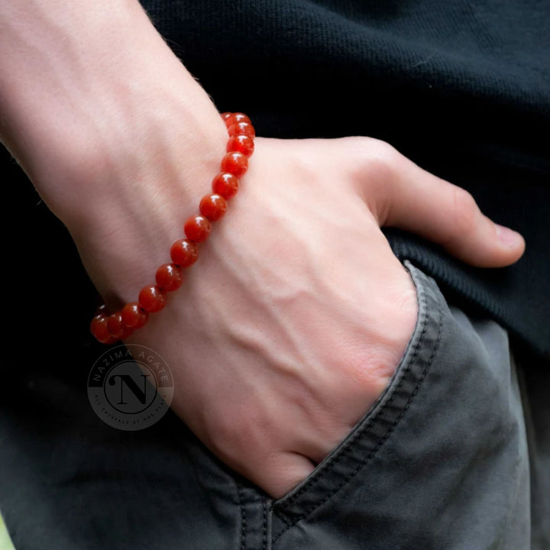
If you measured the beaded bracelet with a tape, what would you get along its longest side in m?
about 0.073 m
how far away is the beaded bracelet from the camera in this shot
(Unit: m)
about 0.268 m
